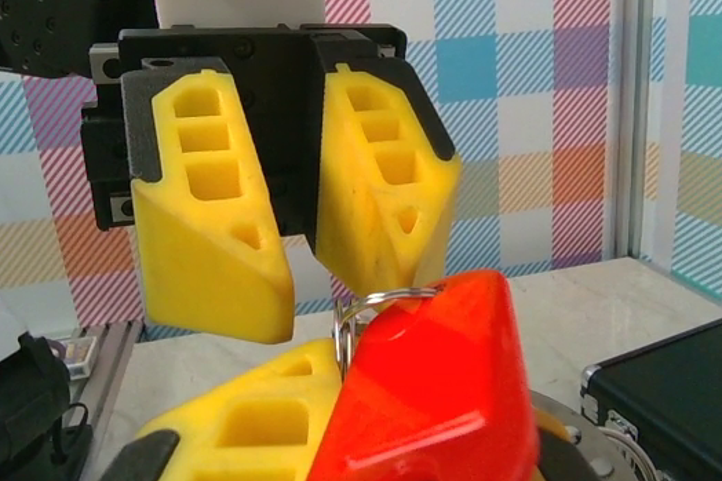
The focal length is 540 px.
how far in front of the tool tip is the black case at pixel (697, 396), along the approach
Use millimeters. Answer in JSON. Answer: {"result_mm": 224}
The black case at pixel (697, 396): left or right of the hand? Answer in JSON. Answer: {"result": "right"}
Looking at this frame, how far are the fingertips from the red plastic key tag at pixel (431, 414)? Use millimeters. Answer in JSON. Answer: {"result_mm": 39}
